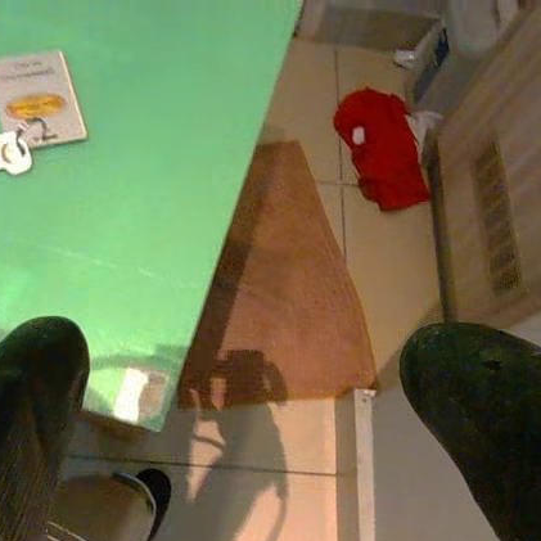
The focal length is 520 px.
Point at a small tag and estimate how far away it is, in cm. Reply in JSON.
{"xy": [34, 89], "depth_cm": 33.6}
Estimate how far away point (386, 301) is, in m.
0.879
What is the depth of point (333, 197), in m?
0.939
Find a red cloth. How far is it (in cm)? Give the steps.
Position in the image: (387, 166)
Opposite edges: (353, 158), (412, 139)
Apparent span = sqrt((412 - 353)**2 + (158 - 139)**2) = 62 px
Actual span ~ 10.9 cm
Depth = focal length * actual span / apparent span = 520 * 10.9 / 62 = 91.4 cm
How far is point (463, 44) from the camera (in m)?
0.833
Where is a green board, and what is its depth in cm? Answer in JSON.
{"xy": [102, 238], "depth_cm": 30.0}
